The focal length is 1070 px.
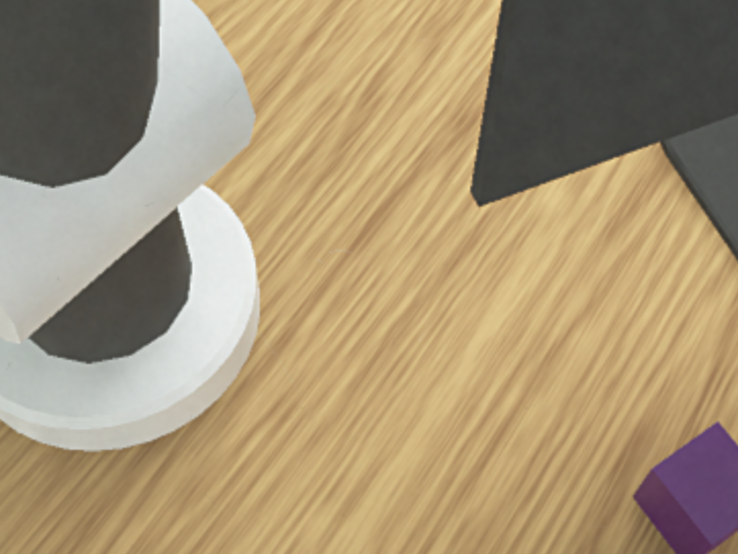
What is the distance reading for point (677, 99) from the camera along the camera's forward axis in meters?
0.408

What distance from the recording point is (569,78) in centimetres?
36.4

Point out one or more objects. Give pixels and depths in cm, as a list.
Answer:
- cube [704,493]: 46.7 cm

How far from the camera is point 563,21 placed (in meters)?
0.333

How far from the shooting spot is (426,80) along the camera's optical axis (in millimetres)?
625

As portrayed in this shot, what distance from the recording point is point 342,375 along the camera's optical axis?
536mm

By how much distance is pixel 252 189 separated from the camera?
587 mm

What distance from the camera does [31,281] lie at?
374mm

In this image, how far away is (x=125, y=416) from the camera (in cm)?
49.0

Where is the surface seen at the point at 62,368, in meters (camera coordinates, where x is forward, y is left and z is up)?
(0.499, 0.136, -0.040)
